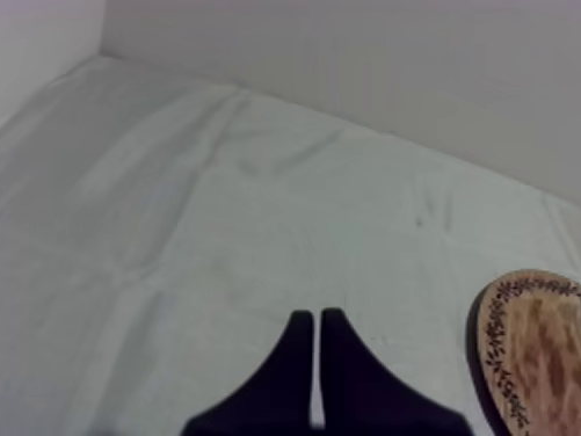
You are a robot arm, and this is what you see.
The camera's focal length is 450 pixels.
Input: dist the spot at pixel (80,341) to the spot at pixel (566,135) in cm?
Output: My estimate is 70.5 cm.
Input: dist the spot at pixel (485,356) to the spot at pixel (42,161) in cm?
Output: My estimate is 47.9 cm.
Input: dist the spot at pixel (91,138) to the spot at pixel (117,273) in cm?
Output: My estimate is 21.2 cm.
